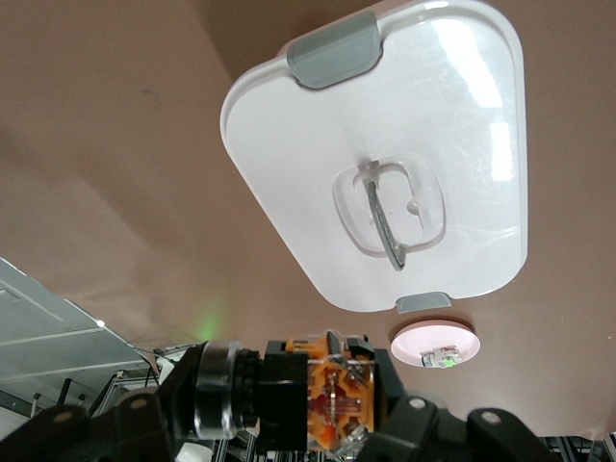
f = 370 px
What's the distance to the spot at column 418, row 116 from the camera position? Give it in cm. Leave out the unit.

28.4

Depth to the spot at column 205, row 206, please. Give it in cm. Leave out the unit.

58.3

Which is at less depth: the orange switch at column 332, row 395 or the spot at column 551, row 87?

orange switch at column 332, row 395

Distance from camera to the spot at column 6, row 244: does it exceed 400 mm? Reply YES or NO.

YES

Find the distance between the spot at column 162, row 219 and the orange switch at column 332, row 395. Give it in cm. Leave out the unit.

55.2

